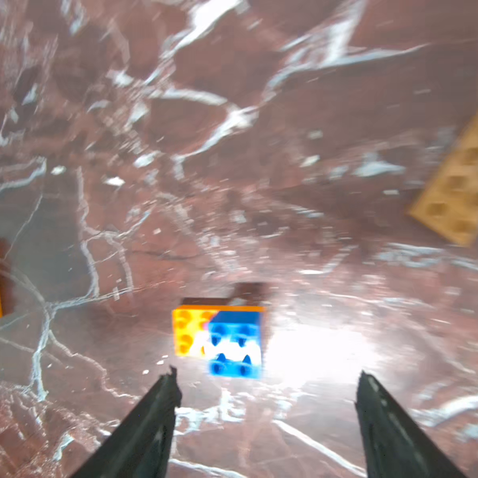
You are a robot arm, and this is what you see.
Depth-wise, along the approach, the blue lego brick at pixel (235, 349) lies in front of the fingers by 5.1 cm.
To center on the blue lego brick at pixel (235, 349), the arm must translate left.
The straight-line distance between the gripper tips and the orange brick at pixel (187, 331) is 10.7 cm.
